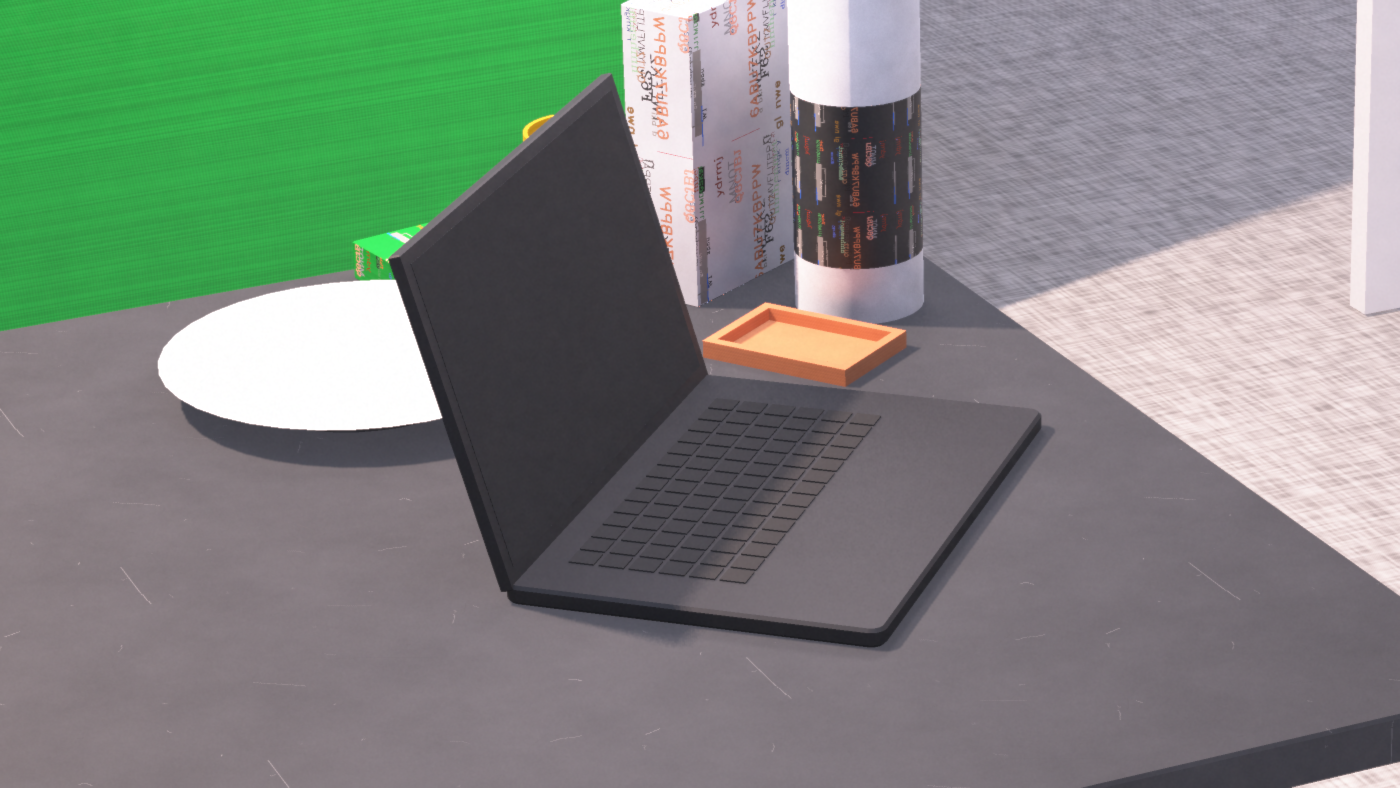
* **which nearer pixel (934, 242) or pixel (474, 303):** pixel (474, 303)
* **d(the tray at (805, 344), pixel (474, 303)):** 0.40m
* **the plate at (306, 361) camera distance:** 3.00m
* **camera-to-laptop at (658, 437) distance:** 2.84m
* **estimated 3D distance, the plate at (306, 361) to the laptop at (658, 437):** 0.29m
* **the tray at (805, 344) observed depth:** 3.00m
